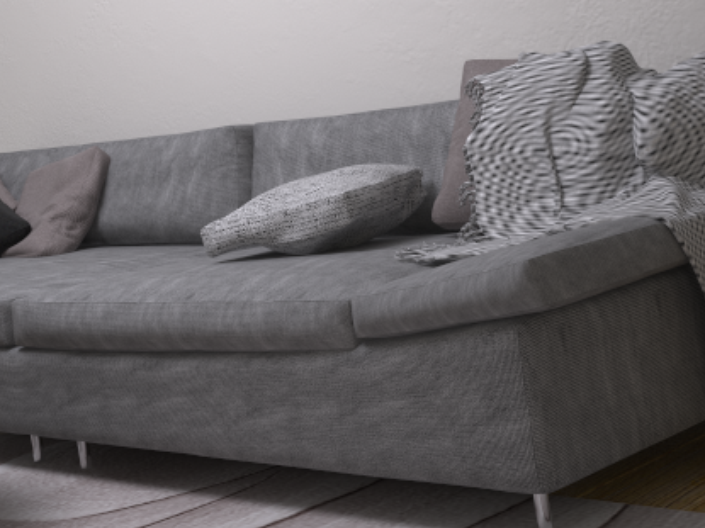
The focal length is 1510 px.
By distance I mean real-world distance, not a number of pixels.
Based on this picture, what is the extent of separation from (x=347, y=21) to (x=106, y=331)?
1.35 m

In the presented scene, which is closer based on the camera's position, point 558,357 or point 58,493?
point 558,357

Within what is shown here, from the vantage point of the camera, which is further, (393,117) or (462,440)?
(393,117)

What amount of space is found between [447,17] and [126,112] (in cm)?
138

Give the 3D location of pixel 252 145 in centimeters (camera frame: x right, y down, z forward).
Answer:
(-27, -32, 408)

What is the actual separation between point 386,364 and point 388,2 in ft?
5.29

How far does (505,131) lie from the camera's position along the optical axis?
10.5ft

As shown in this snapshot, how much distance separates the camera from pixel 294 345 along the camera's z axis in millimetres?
2844

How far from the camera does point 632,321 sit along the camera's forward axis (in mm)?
2725

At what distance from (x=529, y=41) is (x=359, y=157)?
514 mm

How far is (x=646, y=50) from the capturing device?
3554 millimetres

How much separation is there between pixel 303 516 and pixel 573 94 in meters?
1.02

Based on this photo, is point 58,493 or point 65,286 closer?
point 58,493

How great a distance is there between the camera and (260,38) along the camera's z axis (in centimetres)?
440

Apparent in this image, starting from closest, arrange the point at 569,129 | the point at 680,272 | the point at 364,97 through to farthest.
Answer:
the point at 680,272
the point at 569,129
the point at 364,97

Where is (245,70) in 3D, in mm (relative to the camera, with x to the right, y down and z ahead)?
(-320, -579, 4471)

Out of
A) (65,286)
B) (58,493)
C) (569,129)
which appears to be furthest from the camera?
(65,286)

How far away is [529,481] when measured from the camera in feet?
8.33

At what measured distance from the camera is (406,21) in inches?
158

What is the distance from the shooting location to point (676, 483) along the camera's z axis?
9.49ft

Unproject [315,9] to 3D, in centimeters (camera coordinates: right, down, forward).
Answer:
(-11, -72, 423)

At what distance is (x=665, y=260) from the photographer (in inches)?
107

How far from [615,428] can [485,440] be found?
252 mm
